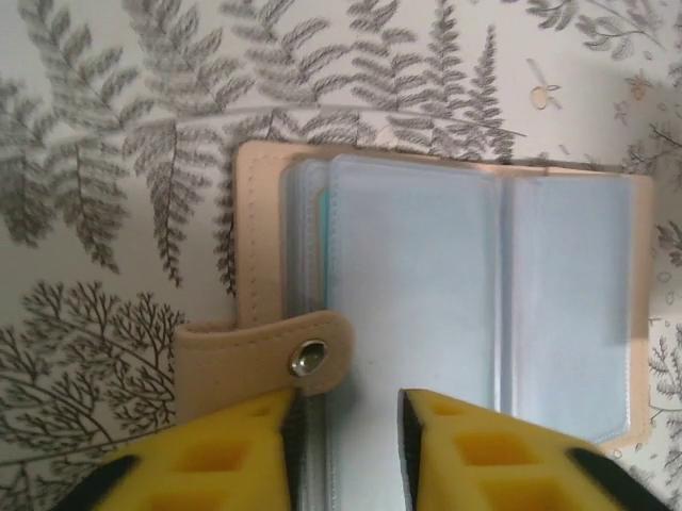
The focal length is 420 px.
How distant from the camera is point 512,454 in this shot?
69mm

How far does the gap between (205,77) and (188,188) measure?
0.03 m

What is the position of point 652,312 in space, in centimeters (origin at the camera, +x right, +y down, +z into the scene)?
(13.7, 2.5, 18.3)

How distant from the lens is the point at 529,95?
0.14 metres

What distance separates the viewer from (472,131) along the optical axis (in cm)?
13.1

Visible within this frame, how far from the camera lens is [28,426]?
7.9cm

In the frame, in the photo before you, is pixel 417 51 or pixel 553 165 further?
pixel 553 165

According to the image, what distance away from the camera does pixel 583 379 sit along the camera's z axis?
0.15 m

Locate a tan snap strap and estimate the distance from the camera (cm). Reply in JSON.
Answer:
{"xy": [260, 357], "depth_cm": 8.5}

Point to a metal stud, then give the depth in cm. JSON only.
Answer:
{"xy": [310, 359], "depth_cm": 9.0}

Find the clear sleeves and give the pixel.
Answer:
(426, 298)

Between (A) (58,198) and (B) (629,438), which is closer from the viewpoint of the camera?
(A) (58,198)

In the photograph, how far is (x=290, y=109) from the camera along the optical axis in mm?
103

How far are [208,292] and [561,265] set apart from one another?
0.387 ft

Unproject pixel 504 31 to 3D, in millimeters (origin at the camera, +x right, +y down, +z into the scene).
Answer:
(53, -75, 137)

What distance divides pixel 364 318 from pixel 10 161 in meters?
0.08

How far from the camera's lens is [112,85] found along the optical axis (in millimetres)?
85

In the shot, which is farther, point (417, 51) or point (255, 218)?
point (417, 51)

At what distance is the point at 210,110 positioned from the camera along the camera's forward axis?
0.308 ft

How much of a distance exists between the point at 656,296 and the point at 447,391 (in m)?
0.13
